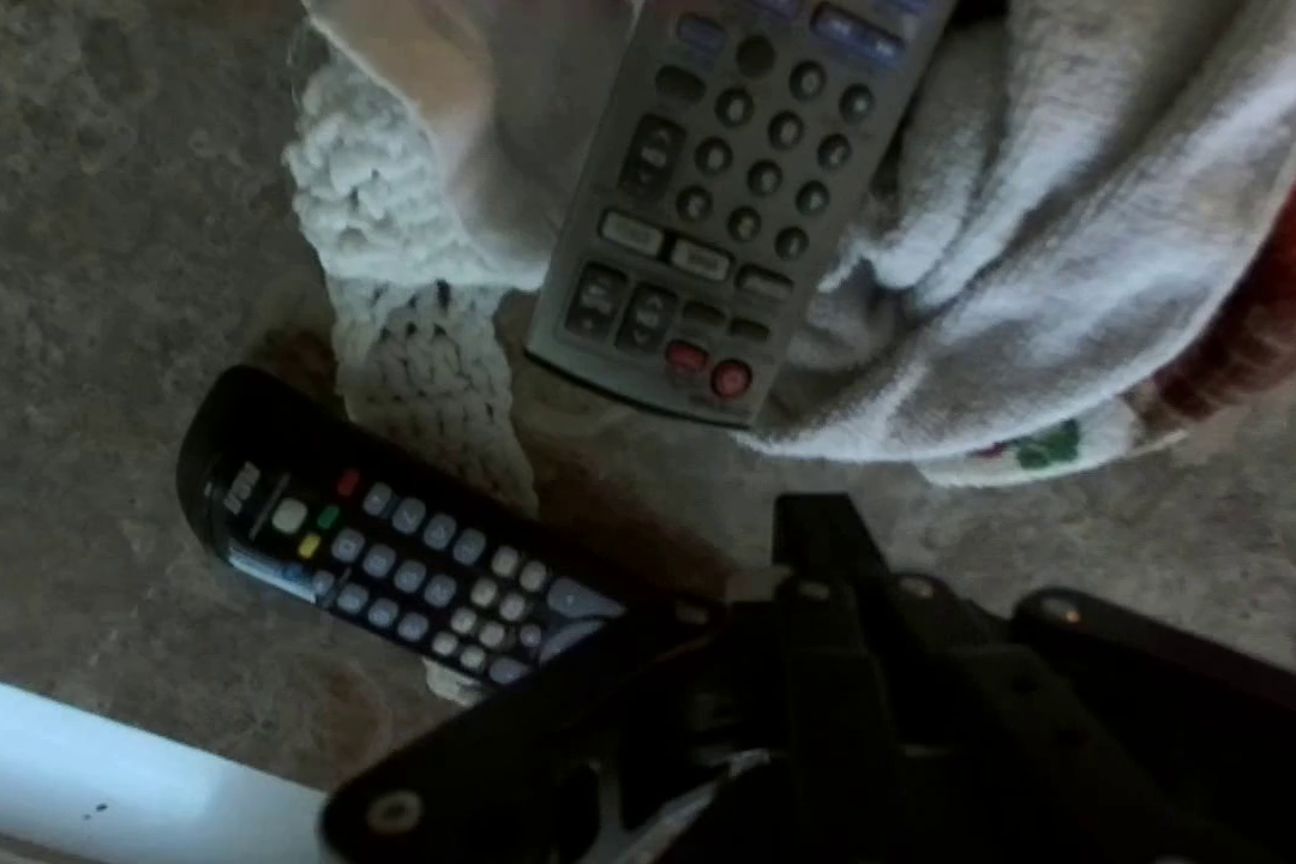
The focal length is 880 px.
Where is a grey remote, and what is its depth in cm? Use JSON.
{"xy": [717, 215], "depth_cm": 15.3}
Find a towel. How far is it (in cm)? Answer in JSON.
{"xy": [1087, 240], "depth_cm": 16.1}
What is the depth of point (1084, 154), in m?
0.154
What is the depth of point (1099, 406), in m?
0.183
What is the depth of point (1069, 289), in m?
0.169
